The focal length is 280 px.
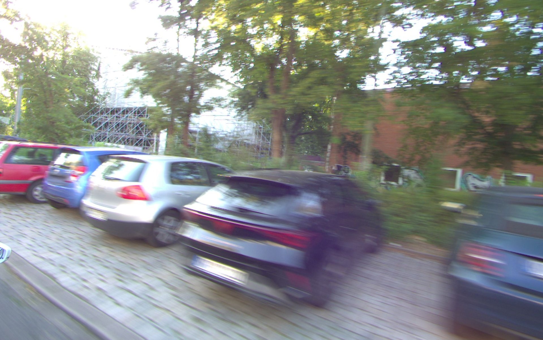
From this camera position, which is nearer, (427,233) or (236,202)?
(236,202)

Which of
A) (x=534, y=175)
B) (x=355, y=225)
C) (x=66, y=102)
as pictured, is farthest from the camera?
(x=534, y=175)

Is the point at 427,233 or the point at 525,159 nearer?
the point at 427,233

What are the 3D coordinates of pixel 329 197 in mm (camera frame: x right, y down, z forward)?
(657, 222, 3229)

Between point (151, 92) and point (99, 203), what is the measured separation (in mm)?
5379

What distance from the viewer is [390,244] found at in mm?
5997

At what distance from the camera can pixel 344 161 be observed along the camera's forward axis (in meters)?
21.3

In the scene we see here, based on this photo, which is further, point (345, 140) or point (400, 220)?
point (345, 140)

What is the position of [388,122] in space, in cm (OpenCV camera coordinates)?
(295, -135, 711)

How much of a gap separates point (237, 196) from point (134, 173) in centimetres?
245

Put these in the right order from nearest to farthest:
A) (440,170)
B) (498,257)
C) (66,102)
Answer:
(498,257), (440,170), (66,102)

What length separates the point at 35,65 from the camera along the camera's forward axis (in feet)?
48.5

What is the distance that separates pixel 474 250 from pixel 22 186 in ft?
29.3

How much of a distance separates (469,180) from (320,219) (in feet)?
70.0

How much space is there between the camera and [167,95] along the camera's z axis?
10.8 m

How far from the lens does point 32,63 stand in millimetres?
14918

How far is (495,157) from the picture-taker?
1211 centimetres

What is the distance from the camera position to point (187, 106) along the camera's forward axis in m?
10.3

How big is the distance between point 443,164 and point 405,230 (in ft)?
6.48

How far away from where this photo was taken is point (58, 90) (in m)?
15.8

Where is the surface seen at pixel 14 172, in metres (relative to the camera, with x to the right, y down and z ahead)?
(-6.07, -0.11, 6.56)

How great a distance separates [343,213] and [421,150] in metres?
20.6

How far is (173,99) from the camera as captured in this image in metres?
10.7
